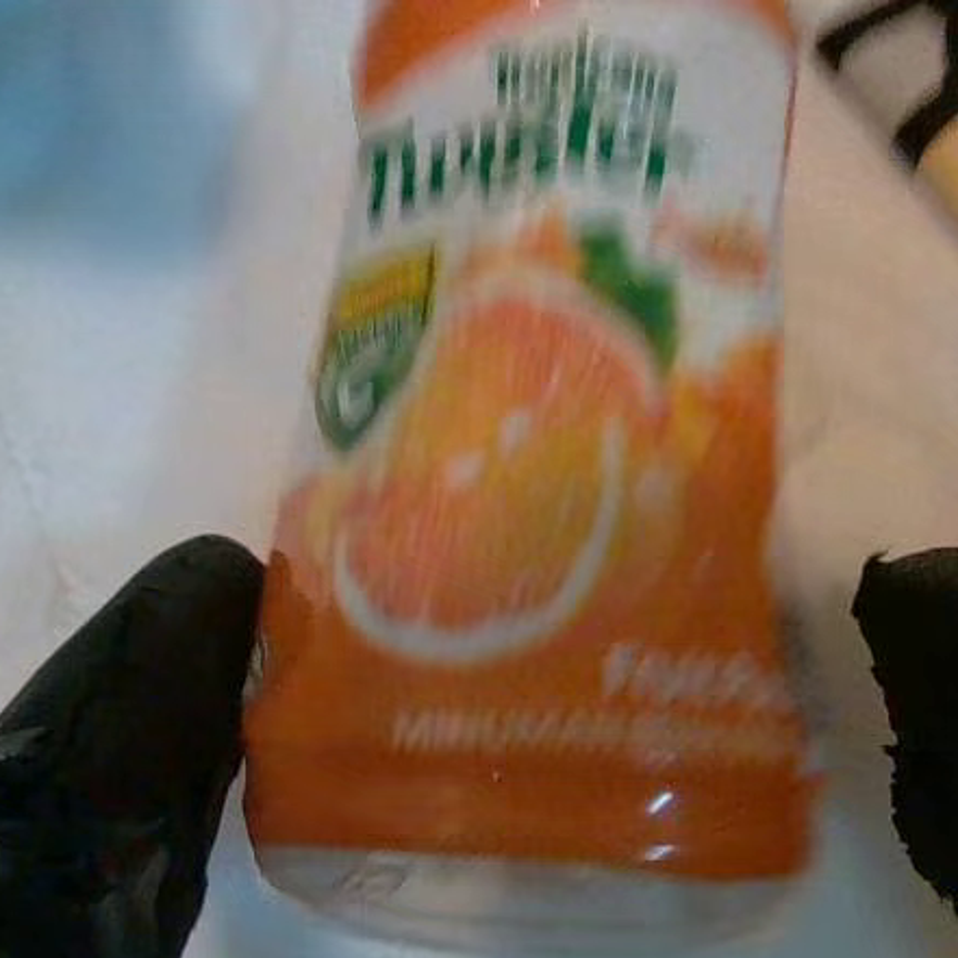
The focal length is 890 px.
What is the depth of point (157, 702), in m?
0.072
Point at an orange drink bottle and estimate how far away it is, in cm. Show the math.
Location: (539, 465)
Opposite edges: (296, 470), (776, 470)
Span in the image = 776 − 296 = 480 px
Actual span ≈ 4.6 cm
Distance from the camera = focal length × actual span ÷ span in the image = 890 × 4.6 ÷ 480 = 8.5 cm
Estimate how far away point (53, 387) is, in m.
0.128
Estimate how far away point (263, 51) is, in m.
0.142
